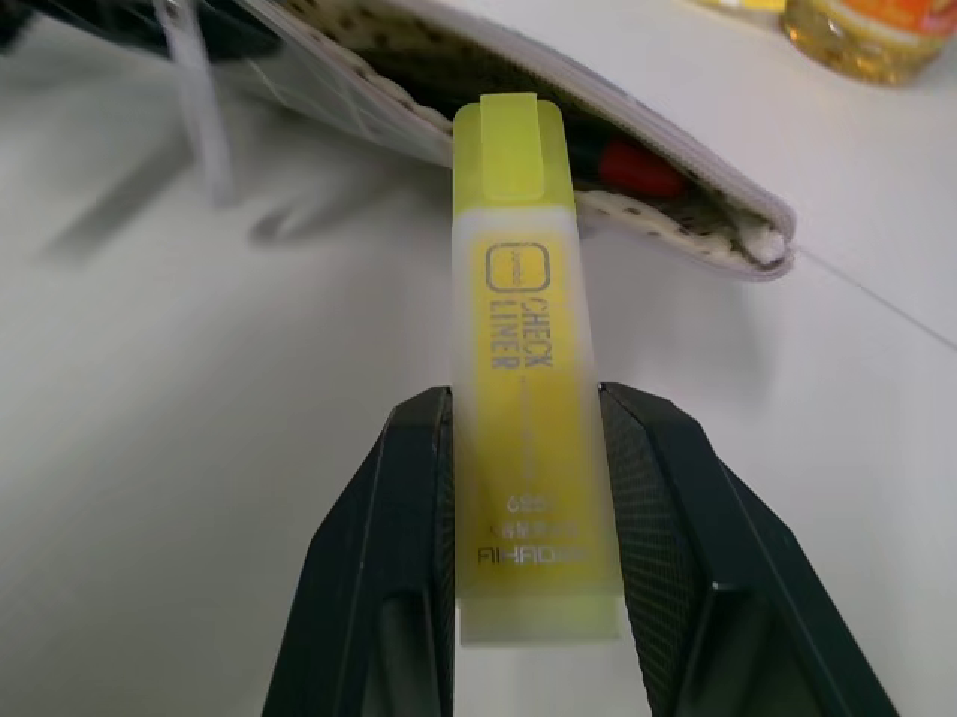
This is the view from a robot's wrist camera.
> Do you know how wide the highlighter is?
0.9 inches
